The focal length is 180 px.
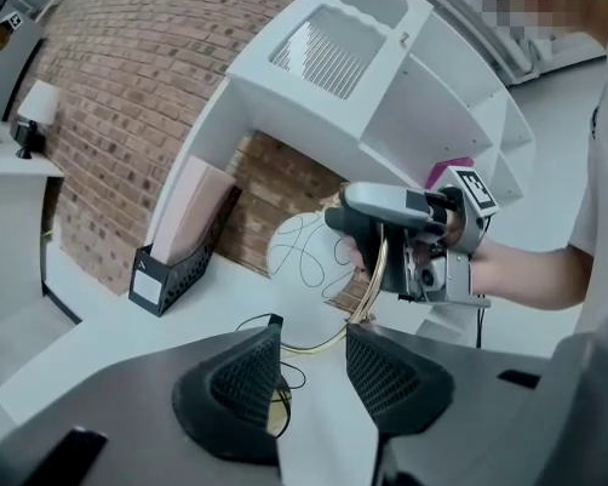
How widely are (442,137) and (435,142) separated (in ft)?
0.143

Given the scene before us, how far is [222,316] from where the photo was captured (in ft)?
1.465

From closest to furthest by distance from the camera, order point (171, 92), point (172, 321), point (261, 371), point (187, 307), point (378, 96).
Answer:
point (261, 371) < point (378, 96) < point (172, 321) < point (187, 307) < point (171, 92)

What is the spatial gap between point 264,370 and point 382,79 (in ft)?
1.626

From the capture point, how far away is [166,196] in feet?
1.007

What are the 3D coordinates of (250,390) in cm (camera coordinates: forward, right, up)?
(7.3, -2.6, -7.1)

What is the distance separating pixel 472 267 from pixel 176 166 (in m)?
0.481

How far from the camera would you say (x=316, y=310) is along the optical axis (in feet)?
2.135

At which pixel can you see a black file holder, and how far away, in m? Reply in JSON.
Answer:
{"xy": [172, 270], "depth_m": 0.315}

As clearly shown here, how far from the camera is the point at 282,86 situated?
278 mm

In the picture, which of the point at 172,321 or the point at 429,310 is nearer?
the point at 172,321

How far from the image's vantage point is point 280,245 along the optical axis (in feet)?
0.768

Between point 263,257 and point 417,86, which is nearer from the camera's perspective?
point 417,86

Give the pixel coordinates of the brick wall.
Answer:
(119, 85)

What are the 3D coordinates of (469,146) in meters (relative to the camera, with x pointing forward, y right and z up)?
(0.441, 0.563, 0.328)

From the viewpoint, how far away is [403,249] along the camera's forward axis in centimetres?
18.6

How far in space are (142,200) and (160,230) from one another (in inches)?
18.81

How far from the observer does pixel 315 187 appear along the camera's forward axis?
25.32 inches

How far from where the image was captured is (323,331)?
0.641 metres
